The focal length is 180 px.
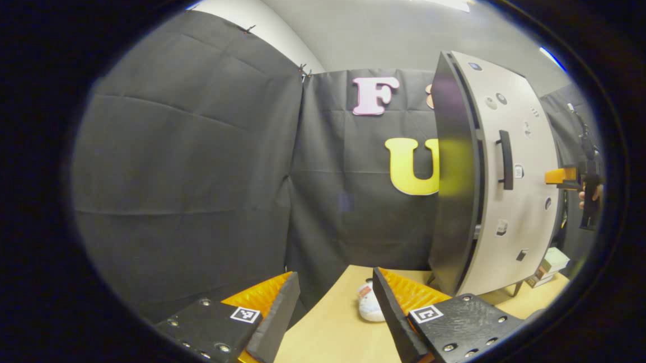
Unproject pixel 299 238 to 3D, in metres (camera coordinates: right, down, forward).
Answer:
(-0.140, 0.380, 0.998)

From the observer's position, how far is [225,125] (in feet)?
2.177

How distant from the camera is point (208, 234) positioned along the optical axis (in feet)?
1.880

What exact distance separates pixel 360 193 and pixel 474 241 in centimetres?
65.2

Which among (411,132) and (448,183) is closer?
(448,183)

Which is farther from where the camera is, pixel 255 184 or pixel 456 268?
pixel 255 184

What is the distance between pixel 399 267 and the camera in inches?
31.91

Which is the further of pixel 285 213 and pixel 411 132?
pixel 285 213

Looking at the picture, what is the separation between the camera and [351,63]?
2291mm

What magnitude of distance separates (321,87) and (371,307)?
138.1 centimetres

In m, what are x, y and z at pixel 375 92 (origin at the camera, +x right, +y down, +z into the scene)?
(0.322, -0.643, 0.961)

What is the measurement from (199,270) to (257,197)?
485mm

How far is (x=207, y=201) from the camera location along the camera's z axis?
1.938 feet

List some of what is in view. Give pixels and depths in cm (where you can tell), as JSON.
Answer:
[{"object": "counter", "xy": [336, 336]}, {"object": "slim dark bar handle", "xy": [506, 160]}, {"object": "cabinet", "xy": [454, 174], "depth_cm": 45.6}]

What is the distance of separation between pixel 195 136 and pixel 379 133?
89.1cm

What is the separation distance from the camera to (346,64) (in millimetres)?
2335

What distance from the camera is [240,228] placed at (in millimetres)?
720

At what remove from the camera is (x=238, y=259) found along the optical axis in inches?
26.69
